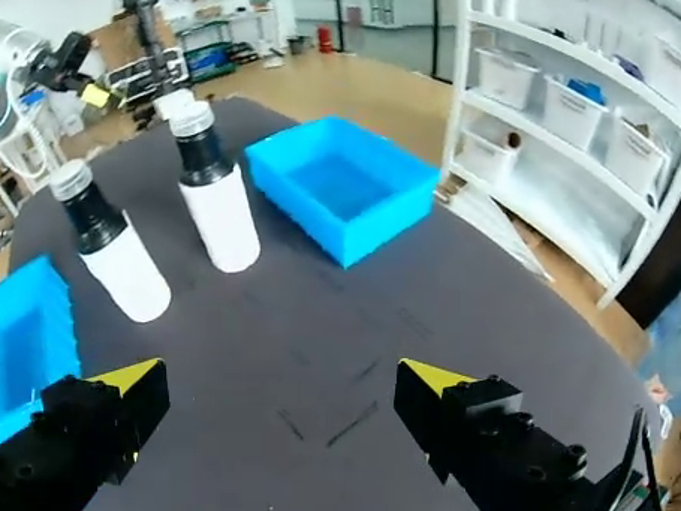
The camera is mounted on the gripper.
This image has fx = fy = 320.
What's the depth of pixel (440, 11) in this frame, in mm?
Somewhere near 2544 millimeters.
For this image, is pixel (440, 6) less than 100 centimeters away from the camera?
No.
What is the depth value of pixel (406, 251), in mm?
Depth: 395 millimeters.
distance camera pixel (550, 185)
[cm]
Around 149.6 centimeters.
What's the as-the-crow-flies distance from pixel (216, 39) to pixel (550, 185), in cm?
~414.8 centimeters
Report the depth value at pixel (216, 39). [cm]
It's roughly 328.0 centimeters from the lens.
